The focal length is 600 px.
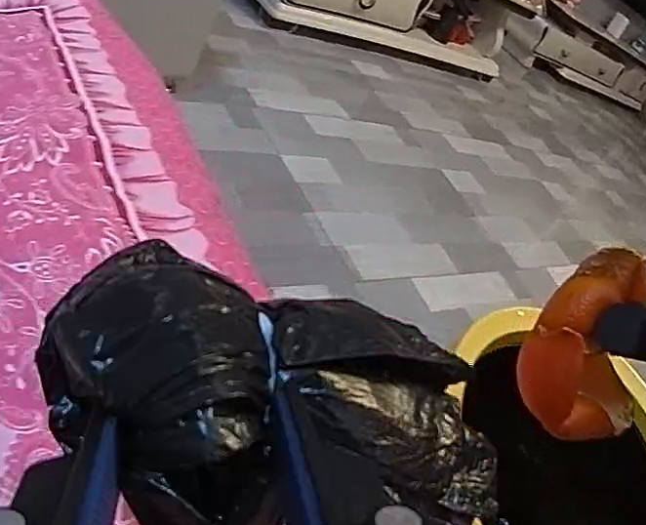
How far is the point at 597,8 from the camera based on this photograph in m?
3.684

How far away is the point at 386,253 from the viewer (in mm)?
1384

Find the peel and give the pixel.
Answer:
(582, 351)

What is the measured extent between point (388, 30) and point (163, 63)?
116.9 cm

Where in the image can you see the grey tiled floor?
[391,185]

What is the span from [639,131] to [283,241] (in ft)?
12.935

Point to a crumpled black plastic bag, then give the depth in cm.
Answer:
[186, 371], 10.8 cm

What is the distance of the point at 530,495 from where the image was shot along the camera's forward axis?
1.638 feet

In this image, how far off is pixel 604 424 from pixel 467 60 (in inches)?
101.56

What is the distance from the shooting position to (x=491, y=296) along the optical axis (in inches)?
58.15

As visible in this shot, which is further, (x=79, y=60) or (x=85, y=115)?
(x=79, y=60)

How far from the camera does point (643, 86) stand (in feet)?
13.835

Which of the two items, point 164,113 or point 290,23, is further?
point 290,23

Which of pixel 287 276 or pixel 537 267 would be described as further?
pixel 537 267

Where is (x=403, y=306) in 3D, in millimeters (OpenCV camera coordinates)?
(174, 94, 1280)

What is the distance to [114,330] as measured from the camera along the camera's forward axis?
0.114m

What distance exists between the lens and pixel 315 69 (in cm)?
192.8

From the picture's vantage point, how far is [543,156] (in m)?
2.413

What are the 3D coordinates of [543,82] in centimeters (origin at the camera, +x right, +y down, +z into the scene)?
(139.1, -107.6, 341.0)
